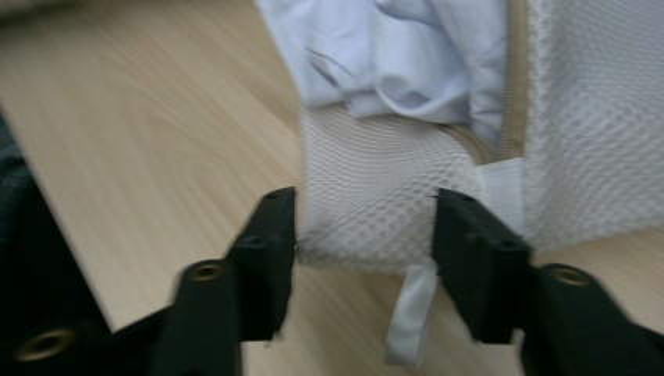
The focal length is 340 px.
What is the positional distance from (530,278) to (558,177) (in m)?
0.076

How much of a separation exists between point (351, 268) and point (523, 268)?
62 mm

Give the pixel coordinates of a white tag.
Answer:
[411,312]

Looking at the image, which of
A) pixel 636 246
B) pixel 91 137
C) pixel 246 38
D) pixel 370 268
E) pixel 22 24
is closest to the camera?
pixel 370 268

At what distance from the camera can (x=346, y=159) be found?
172 millimetres

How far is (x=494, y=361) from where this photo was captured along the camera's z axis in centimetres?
12.8

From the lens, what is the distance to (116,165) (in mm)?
193

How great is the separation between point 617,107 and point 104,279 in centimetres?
23.4

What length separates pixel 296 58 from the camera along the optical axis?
0.184m

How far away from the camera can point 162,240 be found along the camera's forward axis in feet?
0.547

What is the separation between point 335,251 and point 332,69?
0.100 metres

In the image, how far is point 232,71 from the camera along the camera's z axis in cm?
22.4

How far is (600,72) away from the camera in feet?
0.465

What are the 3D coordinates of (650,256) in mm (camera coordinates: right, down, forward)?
(136, 29, 144)

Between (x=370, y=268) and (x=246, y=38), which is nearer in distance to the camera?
(x=370, y=268)

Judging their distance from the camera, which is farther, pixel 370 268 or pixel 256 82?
pixel 256 82

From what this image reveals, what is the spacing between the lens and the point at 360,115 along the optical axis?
179 mm

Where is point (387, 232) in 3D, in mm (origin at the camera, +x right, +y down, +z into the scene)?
(19, 15, 115)
